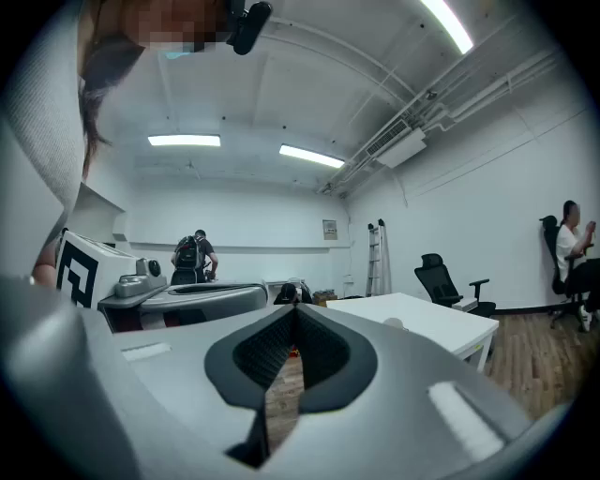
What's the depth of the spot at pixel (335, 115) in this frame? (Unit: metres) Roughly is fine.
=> That's 1.8 meters.
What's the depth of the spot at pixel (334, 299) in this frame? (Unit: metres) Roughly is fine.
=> That's 2.9 meters.
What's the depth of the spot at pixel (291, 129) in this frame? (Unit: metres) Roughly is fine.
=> That's 2.1 meters.
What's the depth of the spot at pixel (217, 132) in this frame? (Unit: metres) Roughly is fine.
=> That's 1.9 meters.
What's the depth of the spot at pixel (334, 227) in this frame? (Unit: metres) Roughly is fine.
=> That's 3.5 meters.
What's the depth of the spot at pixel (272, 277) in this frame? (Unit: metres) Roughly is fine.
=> That's 2.8 meters.
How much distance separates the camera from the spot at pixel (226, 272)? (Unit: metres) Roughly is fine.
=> Somewhere near 2.6 meters.
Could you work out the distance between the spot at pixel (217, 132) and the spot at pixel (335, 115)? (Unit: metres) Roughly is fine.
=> I'd say 1.9 meters.
